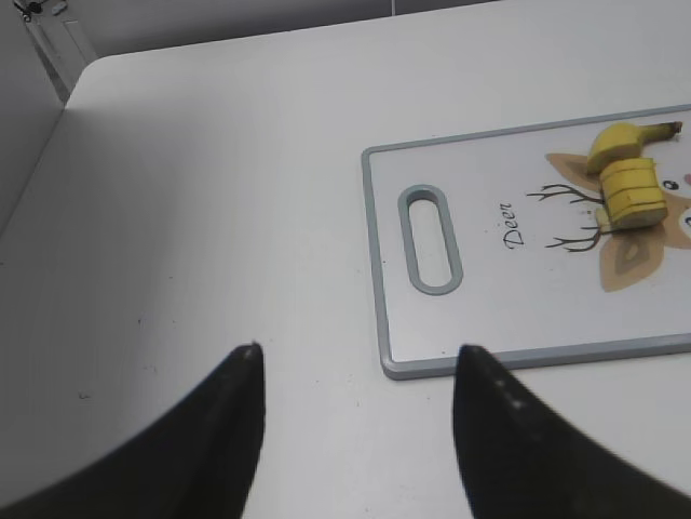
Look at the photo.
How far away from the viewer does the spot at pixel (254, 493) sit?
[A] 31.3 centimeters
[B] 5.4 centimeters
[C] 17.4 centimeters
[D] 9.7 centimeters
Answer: A
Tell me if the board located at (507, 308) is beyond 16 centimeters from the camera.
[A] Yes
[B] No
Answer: A
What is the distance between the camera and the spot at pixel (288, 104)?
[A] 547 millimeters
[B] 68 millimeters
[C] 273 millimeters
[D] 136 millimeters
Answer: A
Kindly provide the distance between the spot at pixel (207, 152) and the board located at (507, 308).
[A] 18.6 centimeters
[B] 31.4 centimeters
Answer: B
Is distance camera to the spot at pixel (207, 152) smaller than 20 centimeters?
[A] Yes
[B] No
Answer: B
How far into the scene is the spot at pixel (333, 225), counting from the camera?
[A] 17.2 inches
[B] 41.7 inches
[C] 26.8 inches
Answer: A
